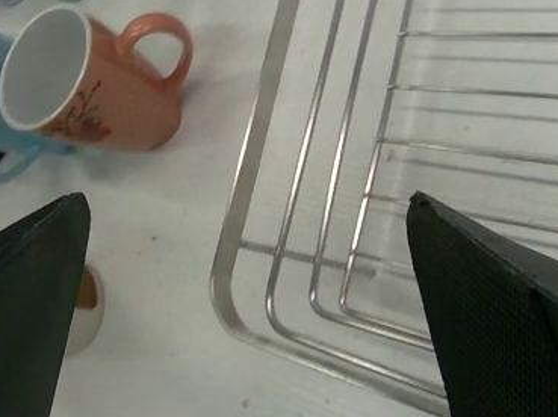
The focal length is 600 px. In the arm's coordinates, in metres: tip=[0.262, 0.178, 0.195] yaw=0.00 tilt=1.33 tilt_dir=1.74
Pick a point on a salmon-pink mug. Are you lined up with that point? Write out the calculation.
Salmon-pink mug: at (94, 88)
Where the gripper would land if lowered vertically: (454, 284)
Gap right in the picture ≈ -0.162 m
Gap up in the picture ≈ 0.110 m
Picture right, in the arm's axes = (cos(yaw), sin(yaw)) = (cos(0.00), sin(0.00)) = (1.000, 0.000)
Picture up, in the arm's axes = (-sin(yaw), cos(yaw)) = (0.000, 1.000)
Move = gap right * picture right + gap up * picture up = -0.162 * (1.000, 0.000) + 0.110 * (0.000, 1.000) = (-0.162, 0.110) m
Goal = tip + move = (0.262, 0.178) + (-0.162, 0.110) = (0.100, 0.288) m
Distance to move = sqrt((-0.162)^2 + 0.110^2) = 0.196 m
Lined up (within 0.02 m)? 0.196 >= 0.02, so no
